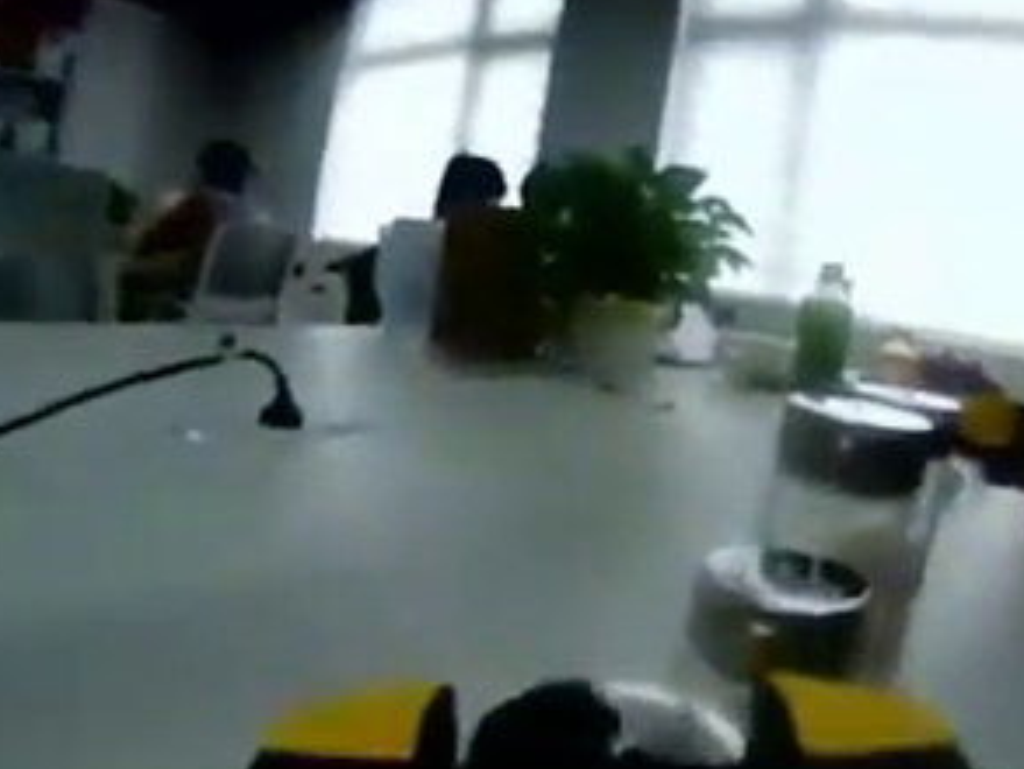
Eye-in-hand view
Question: need width of the potted plant
Give it in inches. A rough figure will do. Just the number.
Answer: 13

Question: Guess how far the potted plant is from the lens. Give it in inches. A rough figure will do. Just the number.
Answer: 43

